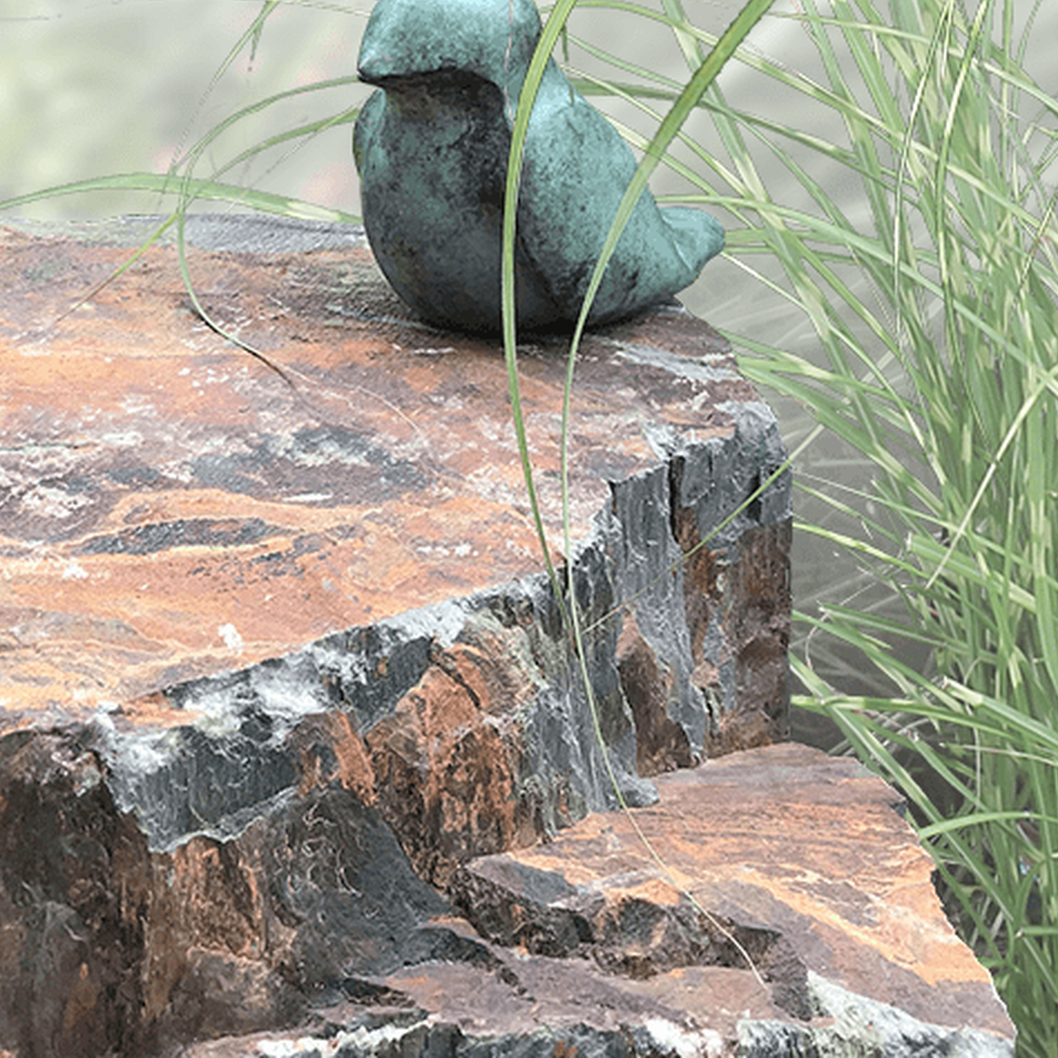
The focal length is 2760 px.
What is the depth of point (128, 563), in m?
0.84
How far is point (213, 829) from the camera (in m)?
0.79
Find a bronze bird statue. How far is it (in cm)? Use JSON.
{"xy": [463, 166], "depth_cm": 97.1}
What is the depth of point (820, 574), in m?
1.45
